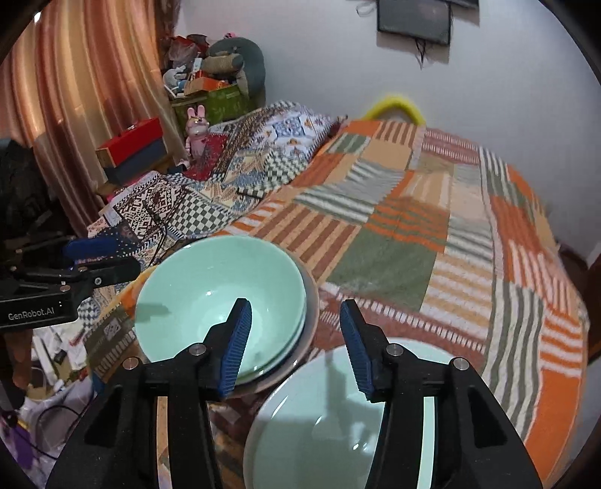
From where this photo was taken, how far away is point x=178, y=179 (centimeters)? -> 70.1 centimeters
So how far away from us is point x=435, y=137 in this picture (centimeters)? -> 54.4 centimeters
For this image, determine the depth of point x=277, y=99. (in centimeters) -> 139.7 centimeters
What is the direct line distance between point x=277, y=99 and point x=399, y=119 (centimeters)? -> 84.6 centimeters
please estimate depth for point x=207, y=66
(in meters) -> 1.152 meters
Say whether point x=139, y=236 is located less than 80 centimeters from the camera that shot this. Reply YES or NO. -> YES
